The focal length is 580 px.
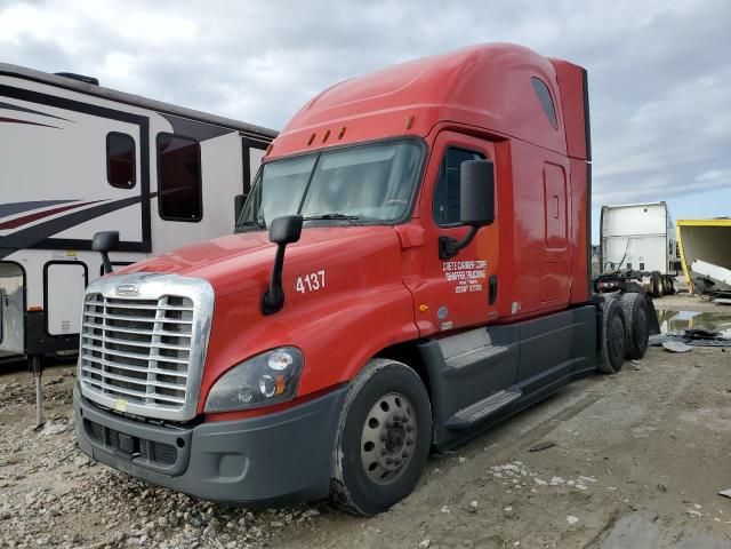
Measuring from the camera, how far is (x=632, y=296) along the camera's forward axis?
846 cm

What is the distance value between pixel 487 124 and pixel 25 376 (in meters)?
6.68

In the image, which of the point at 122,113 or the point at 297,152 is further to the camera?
the point at 122,113

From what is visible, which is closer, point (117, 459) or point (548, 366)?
point (117, 459)

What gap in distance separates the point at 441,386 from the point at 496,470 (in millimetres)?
792

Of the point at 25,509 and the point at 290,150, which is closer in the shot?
the point at 25,509

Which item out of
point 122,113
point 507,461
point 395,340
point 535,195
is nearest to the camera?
point 395,340

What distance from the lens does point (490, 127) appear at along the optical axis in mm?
4855

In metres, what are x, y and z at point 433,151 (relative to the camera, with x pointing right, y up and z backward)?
(0.49, 0.89, -4.23)

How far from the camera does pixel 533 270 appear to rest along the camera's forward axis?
5473mm

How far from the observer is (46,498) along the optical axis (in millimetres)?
3945

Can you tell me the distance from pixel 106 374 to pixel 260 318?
41.6 inches

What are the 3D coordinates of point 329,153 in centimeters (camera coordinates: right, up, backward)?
(-28, 95, -459)

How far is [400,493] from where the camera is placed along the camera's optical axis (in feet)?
12.1

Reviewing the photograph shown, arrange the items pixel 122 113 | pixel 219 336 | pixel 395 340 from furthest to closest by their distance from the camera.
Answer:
pixel 122 113 > pixel 395 340 > pixel 219 336

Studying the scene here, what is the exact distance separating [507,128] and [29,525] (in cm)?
460

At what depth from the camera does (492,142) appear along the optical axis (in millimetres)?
4965

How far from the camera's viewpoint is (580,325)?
653 cm

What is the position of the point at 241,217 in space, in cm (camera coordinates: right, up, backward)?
(-107, 49, -505)

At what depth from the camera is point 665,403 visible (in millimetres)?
6035

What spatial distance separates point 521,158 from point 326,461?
10.9ft

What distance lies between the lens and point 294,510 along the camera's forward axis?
3.67m

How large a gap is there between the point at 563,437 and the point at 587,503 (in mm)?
1340
